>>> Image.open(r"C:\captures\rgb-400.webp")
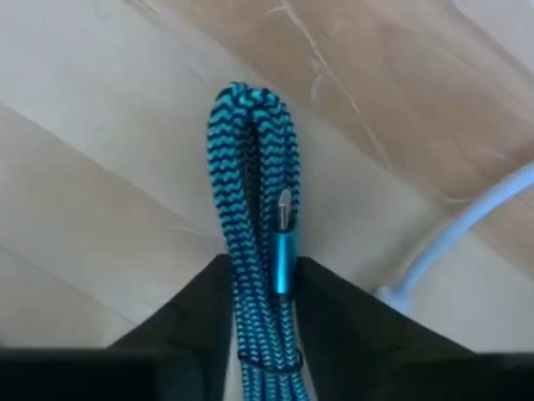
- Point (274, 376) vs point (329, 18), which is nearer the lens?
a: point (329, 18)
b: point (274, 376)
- a: point (329, 18)
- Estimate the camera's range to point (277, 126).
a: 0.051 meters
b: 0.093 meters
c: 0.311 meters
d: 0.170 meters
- b: 0.093 meters
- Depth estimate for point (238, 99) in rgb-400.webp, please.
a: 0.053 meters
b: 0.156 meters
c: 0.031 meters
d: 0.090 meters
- d: 0.090 meters
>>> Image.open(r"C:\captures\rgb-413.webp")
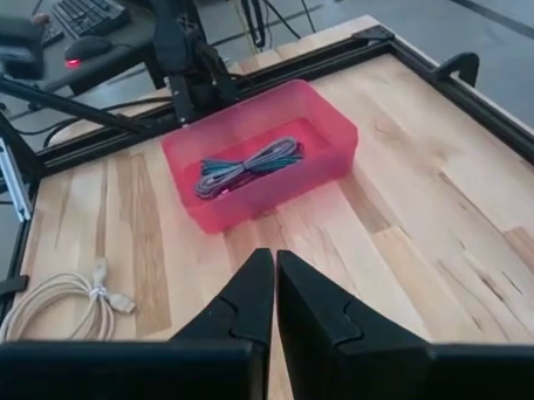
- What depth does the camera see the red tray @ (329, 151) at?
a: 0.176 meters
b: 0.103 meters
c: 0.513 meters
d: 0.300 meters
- c: 0.513 meters
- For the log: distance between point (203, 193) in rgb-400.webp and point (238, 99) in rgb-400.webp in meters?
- 0.029 meters.
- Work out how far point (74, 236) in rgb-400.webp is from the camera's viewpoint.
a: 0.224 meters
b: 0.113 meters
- b: 0.113 meters
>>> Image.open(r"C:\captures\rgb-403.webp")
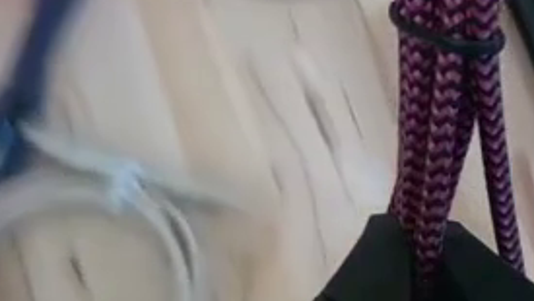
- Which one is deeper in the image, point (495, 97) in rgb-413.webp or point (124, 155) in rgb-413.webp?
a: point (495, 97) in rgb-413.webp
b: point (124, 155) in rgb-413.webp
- a: point (495, 97) in rgb-413.webp
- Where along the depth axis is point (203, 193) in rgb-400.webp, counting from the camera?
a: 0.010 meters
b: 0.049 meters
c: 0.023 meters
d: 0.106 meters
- d: 0.106 meters
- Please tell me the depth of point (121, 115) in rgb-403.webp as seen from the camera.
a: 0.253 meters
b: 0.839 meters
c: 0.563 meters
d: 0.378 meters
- d: 0.378 meters
